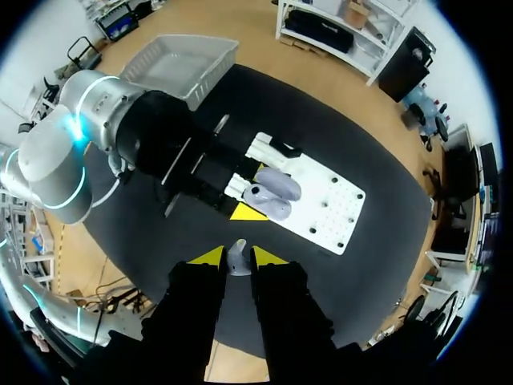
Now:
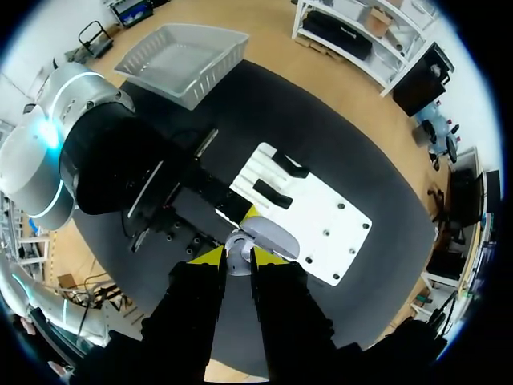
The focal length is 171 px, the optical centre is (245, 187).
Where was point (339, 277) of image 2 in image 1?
[343, 245]
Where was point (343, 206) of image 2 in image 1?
[336, 180]
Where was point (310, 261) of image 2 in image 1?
[314, 231]
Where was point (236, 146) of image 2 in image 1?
[237, 137]
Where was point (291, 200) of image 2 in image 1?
[289, 175]
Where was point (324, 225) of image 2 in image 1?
[321, 198]
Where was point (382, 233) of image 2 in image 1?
[377, 203]
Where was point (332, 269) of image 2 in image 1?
[335, 239]
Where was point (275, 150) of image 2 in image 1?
[271, 137]
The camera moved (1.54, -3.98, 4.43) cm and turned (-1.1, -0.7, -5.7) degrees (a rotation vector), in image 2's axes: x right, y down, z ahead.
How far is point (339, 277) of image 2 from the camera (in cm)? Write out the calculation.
In image 1: (343, 245)
Lens distortion: too large to triangulate
Depth by eye ≈ 27.2 cm
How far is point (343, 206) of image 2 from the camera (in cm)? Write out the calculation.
In image 1: (336, 180)
Lens distortion: too large to triangulate
Depth by eye ≈ 28.7 cm
